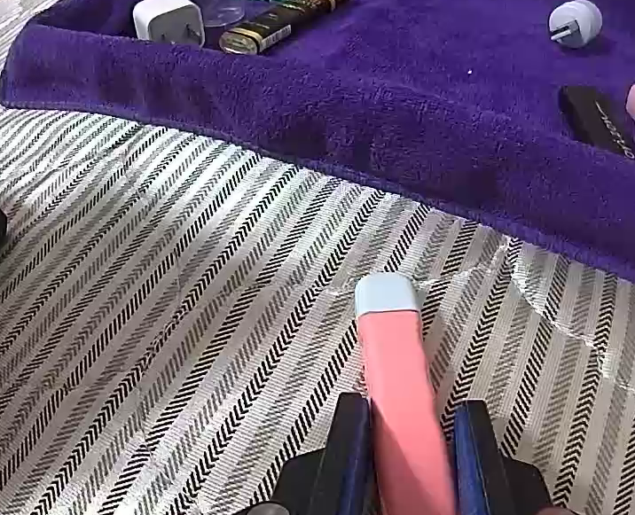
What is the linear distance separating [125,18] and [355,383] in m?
0.224

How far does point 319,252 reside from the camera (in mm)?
163

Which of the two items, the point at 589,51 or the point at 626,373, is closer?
the point at 626,373

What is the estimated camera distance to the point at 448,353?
13.7cm

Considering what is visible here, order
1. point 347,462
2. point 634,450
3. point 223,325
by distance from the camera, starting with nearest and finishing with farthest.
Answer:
point 347,462 → point 634,450 → point 223,325

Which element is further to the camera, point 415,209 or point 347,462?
point 415,209

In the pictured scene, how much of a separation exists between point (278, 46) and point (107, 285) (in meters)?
0.143

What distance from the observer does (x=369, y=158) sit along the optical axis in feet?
0.550

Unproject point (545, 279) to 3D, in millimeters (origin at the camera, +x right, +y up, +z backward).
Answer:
(66, -6, -149)

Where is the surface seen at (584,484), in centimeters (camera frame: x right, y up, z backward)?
(6.1, -5.3, -10.9)

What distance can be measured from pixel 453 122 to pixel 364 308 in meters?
0.057

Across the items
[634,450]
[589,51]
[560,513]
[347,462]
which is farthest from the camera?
[589,51]

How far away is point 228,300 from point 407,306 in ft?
0.169

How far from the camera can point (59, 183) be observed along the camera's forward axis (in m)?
0.197

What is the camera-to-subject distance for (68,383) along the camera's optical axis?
0.138m

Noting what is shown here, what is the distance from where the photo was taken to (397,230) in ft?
0.547

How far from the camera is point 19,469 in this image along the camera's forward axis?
0.121m

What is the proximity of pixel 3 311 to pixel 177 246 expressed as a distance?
64mm

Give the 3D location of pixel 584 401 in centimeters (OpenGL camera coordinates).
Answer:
(6.7, -3.7, -12.3)

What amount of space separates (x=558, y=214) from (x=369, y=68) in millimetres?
116

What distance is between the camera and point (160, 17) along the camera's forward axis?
0.751ft

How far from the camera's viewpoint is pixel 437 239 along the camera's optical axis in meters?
0.163

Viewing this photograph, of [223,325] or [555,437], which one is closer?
[555,437]
